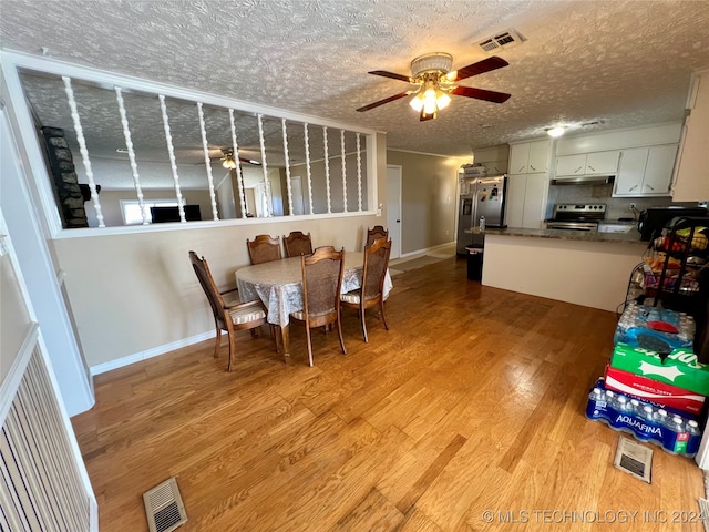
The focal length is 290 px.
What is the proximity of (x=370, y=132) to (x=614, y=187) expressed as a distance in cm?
407

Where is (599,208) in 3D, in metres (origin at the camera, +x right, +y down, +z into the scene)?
(4.28, -1.00, 5.00)

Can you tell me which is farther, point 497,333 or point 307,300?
point 497,333

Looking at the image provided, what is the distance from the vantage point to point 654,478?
4.55ft

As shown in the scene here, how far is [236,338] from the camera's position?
2947 millimetres

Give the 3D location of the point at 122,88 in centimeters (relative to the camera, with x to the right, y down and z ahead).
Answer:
(-190, -146, 235)

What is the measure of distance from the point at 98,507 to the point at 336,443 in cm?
113

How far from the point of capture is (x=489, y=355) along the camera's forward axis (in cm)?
246

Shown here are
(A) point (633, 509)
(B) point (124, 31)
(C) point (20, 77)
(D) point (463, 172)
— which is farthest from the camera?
(D) point (463, 172)

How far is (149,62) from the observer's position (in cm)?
210

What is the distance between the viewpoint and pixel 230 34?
5.82 ft

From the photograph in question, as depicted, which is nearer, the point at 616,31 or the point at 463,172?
the point at 616,31

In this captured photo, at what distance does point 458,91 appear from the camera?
218cm

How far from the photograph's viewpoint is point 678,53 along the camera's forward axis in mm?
2105

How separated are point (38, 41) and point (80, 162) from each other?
17.7 feet

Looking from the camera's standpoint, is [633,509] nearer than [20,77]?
Yes

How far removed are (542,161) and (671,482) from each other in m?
5.03

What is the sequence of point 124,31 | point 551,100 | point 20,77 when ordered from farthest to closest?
point 551,100 > point 20,77 > point 124,31

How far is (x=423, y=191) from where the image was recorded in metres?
6.73

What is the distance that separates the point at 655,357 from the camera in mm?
1595

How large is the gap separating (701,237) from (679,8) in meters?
1.50

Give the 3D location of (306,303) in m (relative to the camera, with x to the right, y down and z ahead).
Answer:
(-0.39, 0.30, 2.29)

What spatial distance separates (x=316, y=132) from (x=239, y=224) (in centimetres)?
216
